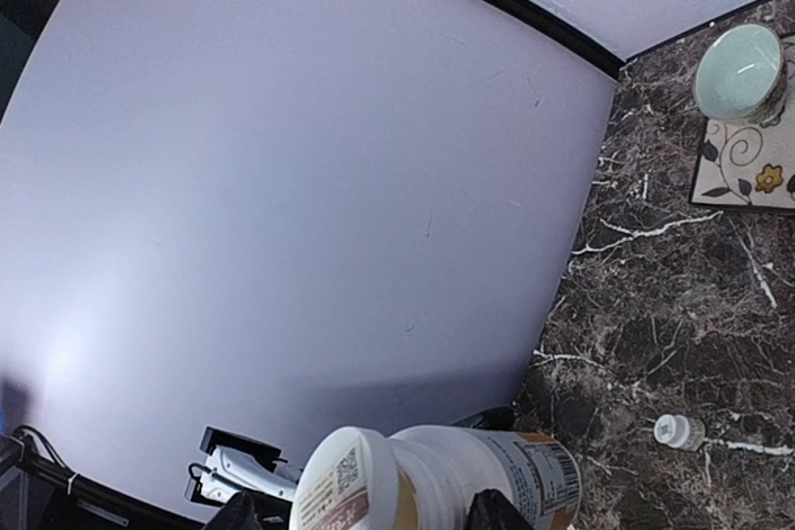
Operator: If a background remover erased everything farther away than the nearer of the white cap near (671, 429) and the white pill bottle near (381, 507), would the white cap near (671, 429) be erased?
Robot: Yes
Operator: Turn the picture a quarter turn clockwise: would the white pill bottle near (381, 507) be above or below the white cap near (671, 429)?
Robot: Above
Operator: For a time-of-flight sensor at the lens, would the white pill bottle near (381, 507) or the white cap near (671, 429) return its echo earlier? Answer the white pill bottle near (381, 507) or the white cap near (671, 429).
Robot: The white pill bottle
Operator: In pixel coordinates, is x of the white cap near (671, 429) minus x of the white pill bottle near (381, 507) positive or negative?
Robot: Positive
